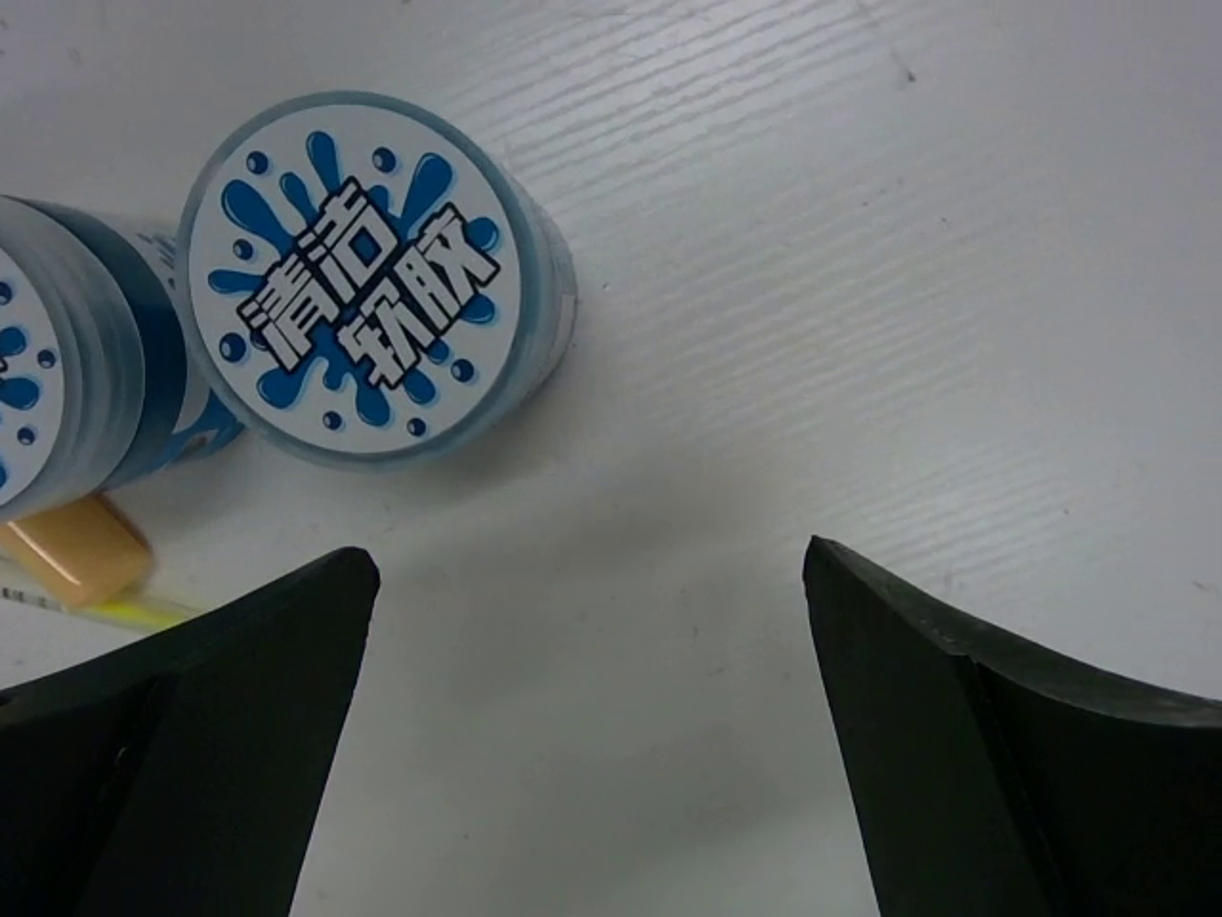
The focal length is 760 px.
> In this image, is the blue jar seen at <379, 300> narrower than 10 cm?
yes
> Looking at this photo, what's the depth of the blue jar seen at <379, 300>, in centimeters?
The blue jar seen at <379, 300> sits about 12.9 cm away.
